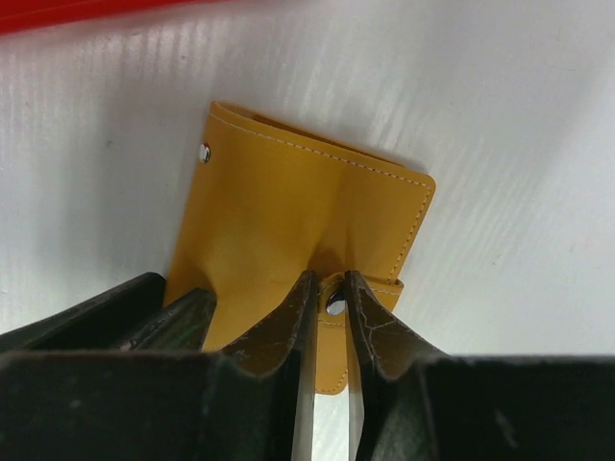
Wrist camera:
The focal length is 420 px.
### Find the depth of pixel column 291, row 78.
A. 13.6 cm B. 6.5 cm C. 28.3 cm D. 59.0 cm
A. 13.6 cm

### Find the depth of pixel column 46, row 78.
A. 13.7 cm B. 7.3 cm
A. 13.7 cm

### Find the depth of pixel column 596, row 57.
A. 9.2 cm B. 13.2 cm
B. 13.2 cm

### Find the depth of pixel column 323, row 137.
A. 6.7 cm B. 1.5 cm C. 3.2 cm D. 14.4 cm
D. 14.4 cm

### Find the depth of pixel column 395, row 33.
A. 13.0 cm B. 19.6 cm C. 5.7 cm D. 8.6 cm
A. 13.0 cm

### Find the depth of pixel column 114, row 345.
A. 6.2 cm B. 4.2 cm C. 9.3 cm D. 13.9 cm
D. 13.9 cm

